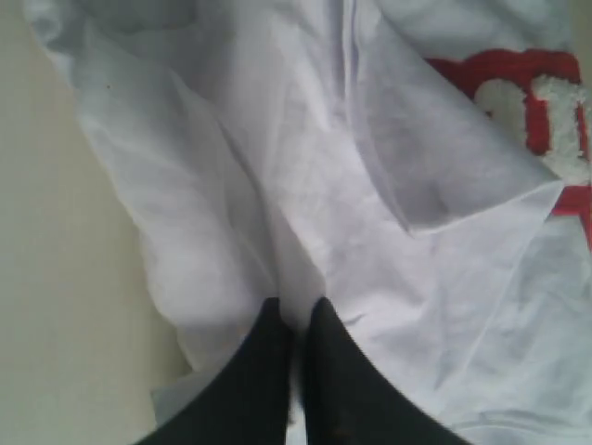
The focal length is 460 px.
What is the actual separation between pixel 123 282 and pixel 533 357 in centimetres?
18.0

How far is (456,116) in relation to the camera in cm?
18.1

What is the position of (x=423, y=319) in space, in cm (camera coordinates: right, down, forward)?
(5.6, 4.2, 20.4)

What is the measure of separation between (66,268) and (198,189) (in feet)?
0.166

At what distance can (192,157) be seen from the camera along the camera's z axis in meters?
0.161

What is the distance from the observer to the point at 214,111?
0.170 metres

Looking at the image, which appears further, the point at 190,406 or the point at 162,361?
the point at 162,361

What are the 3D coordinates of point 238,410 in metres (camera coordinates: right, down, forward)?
(-0.009, 0.028, 0.070)

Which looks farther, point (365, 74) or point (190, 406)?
point (365, 74)

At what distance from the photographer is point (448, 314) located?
0.204m

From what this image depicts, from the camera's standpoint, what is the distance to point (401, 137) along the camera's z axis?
0.186 metres

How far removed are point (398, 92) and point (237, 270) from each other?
96 mm

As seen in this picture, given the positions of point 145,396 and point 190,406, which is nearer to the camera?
point 190,406

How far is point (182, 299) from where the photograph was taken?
16.9 centimetres

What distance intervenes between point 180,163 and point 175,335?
0.066 meters

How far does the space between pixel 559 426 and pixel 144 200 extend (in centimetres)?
21.3

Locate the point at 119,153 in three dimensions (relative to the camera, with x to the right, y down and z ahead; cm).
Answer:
(-5.9, -2.3, 15.4)

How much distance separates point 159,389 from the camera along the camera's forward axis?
0.176 meters

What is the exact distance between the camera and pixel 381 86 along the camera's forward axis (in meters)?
0.186

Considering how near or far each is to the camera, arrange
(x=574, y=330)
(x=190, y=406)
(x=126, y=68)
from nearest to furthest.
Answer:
(x=190, y=406) → (x=126, y=68) → (x=574, y=330)

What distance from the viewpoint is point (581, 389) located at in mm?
217

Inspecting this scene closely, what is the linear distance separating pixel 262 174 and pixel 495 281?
0.111 m

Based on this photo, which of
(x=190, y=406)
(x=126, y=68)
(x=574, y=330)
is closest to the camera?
(x=190, y=406)
